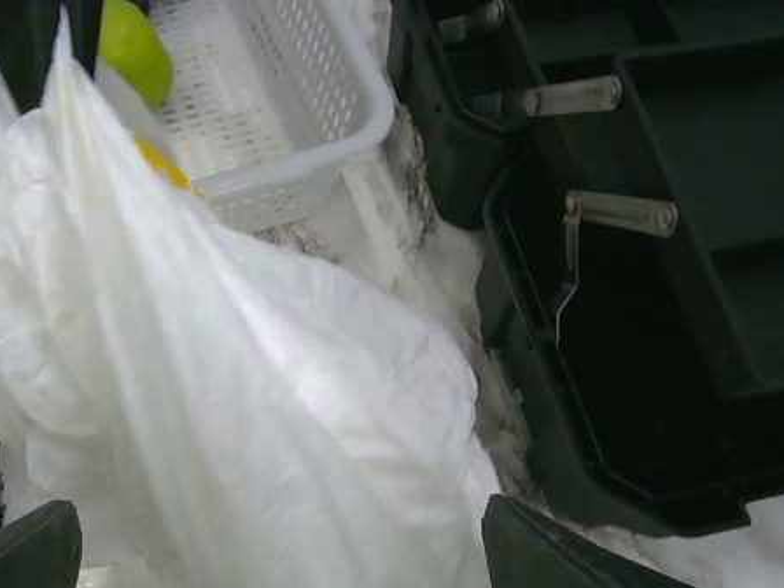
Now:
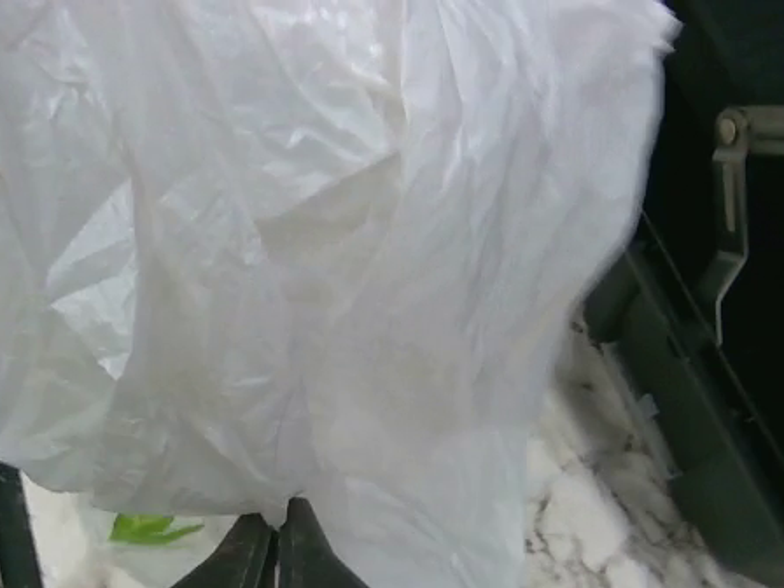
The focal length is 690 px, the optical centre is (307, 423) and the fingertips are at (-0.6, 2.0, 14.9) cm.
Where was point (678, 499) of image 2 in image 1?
[529, 465]
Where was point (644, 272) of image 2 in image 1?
[516, 291]
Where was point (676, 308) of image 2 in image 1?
[533, 317]
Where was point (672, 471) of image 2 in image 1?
[528, 443]
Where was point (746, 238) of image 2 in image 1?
[577, 274]
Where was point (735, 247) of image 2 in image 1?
[571, 280]
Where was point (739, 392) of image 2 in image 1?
[565, 374]
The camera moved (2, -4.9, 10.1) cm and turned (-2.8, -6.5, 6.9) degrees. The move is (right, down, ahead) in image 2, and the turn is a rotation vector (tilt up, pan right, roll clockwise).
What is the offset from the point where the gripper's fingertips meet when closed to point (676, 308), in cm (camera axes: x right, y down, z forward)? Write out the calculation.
Match in image 1: (533, 317)
Lens distortion: small
Corrected for the turn = (533, 317) rotated by (2.8, 6.5, -6.9) degrees = (608, 244)
Disparity in x = 608 − 676 = -68 px
Pixels from centre = 608 − 307 = 301 px
Depth = (focal length × move right − pixels from centre × move ahead) ÷ disparity = (690 × 2 − 301 × 10.1) ÷ (-68) = (1380 − 3040.1) ÷ (-68) = -1660.1 ÷ (-68) = 24.4 cm
Right of the camera ≈ 13.2 cm
Down from the camera ≈ -4.1 cm
From the fingertips = (right, down, depth) − fingertips = (13.2, -4.1, 24.4) − (-0.6, 2.0, 14.9) = (13.8, -6.1, 9.5) cm
Between the fingers? no
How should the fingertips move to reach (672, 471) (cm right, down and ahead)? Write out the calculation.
Match in image 1: (528, 443)
Lens distortion: small
Corrected for the turn = (528, 443) rotated by (2.8, 6.5, -6.9) degrees = (617, 377)
Disparity in y = 377 − 471 = -94 px
Pixels from centre = 377 − 423 = -46 px
Depth = (focal length × move down − pixels from centre × move ahead) ÷ disparity = (690 × (-4.9) − (-46) × 10.1) ÷ (-94) = (-3381 − (-464.6)) ÷ (-94) = -2916.4 ÷ (-94) = 31.0 cm
Right of the camera ≈ 16.6 cm
Down from the camera ≈ 2.2 cm
From the fingertips = (right, down, depth) − fingertips = (16.6, 2.2, 31.0) − (-0.6, 2.0, 14.9) = (17.2, 0.2, 16.1) cm
Between the fingers? no
